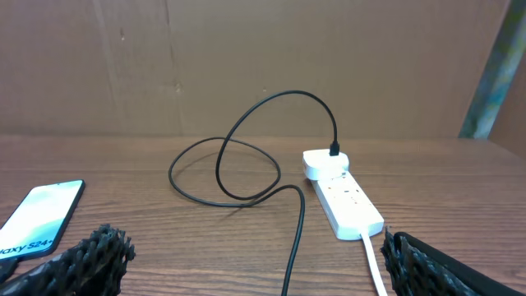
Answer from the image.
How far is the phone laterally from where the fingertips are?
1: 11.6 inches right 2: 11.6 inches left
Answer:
2
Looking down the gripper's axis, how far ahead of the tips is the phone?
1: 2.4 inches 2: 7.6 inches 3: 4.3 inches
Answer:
2
